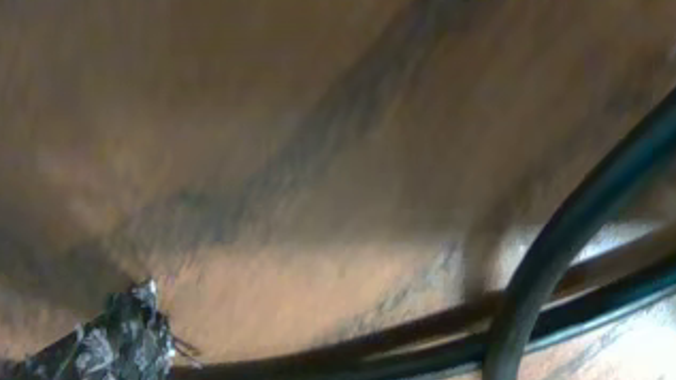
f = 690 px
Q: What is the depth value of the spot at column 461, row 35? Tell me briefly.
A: It's roughly 72 millimetres from the lens.
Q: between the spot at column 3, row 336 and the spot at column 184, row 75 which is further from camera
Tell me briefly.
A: The spot at column 3, row 336 is deeper.
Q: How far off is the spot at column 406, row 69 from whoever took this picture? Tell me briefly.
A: Depth: 76 millimetres.
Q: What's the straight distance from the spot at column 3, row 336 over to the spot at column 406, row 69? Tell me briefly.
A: Around 72 millimetres.
